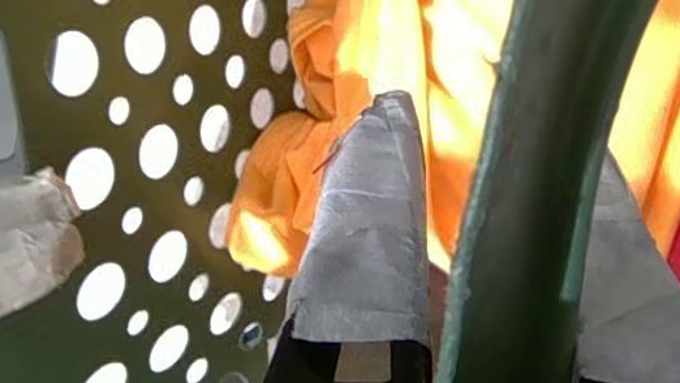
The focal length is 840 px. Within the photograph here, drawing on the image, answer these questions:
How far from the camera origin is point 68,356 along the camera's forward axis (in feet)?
0.803

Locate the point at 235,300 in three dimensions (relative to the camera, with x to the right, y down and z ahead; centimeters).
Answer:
(-3.5, 3.6, 28.6)

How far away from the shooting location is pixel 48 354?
0.241 meters

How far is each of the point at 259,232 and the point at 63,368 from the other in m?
0.071

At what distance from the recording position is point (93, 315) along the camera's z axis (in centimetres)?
24.9

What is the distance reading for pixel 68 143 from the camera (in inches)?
9.31

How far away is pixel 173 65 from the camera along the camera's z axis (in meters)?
0.258

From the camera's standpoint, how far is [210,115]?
10.66 inches

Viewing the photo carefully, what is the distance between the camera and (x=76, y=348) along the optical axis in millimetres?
247

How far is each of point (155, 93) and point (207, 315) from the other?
75 millimetres

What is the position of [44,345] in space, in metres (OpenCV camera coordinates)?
(-0.081, 0.042, 0.239)

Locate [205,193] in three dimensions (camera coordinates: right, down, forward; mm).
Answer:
(-43, 0, 273)

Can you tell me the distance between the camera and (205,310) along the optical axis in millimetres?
277

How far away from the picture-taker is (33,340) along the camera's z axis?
236 millimetres
